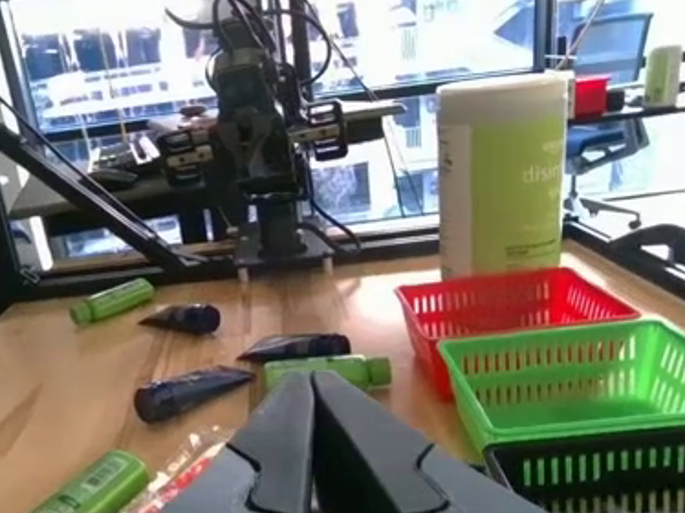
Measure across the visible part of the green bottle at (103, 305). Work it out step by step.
Physical size ≈ 9.7 cm
Opposite edges: (73, 316), (152, 288)
Size in the image = √((152 − 73)² + (316 − 288)²) = 84 px
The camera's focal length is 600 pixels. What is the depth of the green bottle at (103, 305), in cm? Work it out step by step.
Depth = focal length × physical size / size in the image = 600 × 9.7 / 84 = 69.3 cm
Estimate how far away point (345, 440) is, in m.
0.08
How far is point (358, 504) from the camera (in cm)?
7.3
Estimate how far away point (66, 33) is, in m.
3.27
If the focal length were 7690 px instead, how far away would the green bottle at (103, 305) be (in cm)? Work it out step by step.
Depth = focal length × physical size / size in the image = 7690 × 9.7 / 84 = 888.0 cm
